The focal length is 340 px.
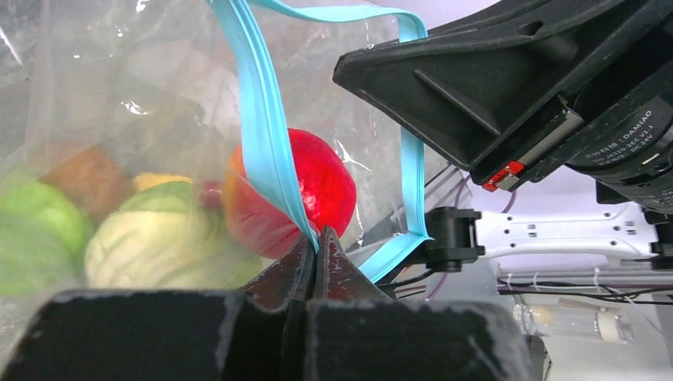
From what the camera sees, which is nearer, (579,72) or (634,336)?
(579,72)

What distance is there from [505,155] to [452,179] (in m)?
0.607

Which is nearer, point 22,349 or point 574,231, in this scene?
point 22,349

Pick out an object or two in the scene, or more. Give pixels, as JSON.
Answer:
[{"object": "clear thin plastic bag", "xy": [95, 95]}]

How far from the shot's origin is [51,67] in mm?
321

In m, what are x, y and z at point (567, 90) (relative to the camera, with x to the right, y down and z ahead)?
(0.095, -0.042, 0.139)

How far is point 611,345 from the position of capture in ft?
2.286

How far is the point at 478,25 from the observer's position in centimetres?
14.4

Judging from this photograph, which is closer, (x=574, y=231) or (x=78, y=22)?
(x=78, y=22)

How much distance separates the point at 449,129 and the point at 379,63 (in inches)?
1.91

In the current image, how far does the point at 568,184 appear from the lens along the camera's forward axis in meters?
0.626

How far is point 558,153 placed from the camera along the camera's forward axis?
0.148m

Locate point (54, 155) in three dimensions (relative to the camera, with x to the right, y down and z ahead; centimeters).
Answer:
(-25.5, -3.4, 30.7)

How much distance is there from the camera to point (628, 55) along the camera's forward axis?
133mm

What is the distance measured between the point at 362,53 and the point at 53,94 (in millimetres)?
325

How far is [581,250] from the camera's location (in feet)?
1.359

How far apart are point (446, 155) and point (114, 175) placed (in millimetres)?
313

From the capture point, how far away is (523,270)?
0.744 metres
